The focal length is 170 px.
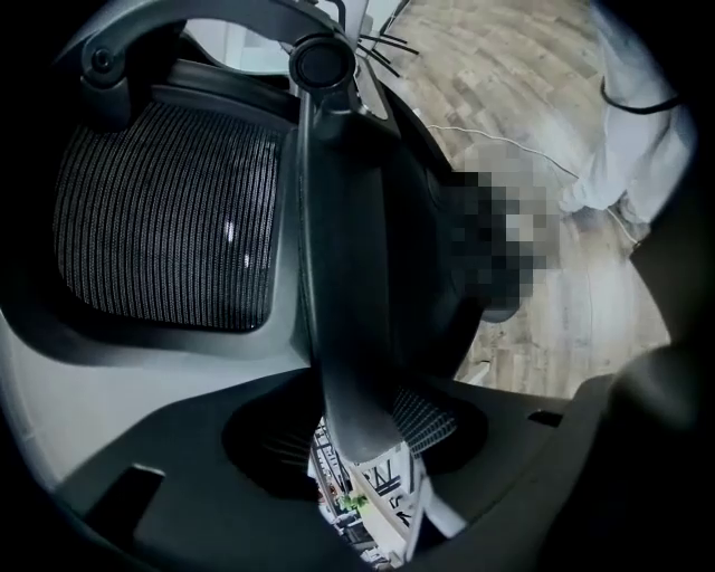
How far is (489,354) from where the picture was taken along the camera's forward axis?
0.785 m

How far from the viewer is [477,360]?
848 mm

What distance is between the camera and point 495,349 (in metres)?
0.758

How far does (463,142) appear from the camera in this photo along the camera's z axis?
76.4cm

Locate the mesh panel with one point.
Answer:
(168, 212)

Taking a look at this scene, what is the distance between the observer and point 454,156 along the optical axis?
842mm
